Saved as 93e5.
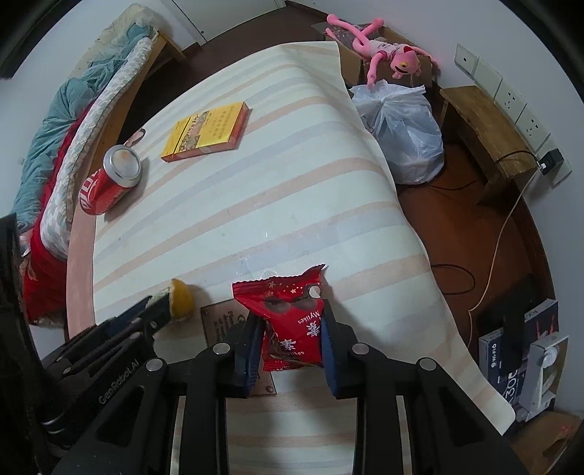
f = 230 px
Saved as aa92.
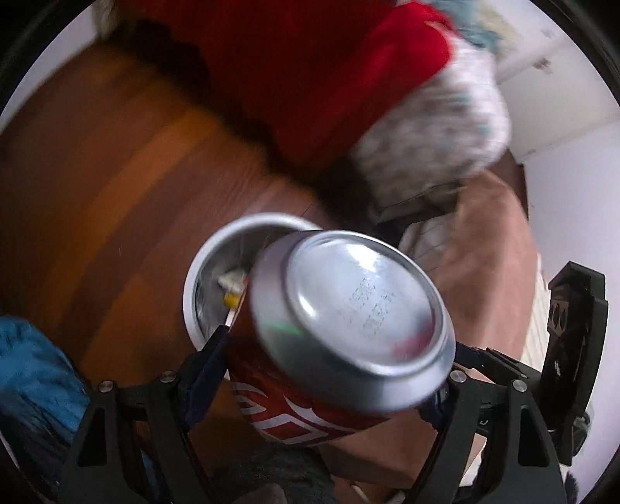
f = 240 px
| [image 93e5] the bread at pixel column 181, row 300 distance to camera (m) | 0.149 |
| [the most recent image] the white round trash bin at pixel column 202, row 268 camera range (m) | 0.288 |
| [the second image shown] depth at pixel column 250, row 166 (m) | 0.601 |
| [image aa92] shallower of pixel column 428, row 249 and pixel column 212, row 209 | pixel column 428, row 249 |
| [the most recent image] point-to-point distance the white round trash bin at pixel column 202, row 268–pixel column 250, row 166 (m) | 0.416 |
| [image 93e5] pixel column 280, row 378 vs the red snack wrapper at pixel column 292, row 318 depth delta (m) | 0.034 |
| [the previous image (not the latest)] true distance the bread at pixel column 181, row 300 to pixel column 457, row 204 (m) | 0.636 |
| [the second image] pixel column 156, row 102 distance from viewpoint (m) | 0.500 |
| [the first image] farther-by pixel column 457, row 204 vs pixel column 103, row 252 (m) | 0.236 |
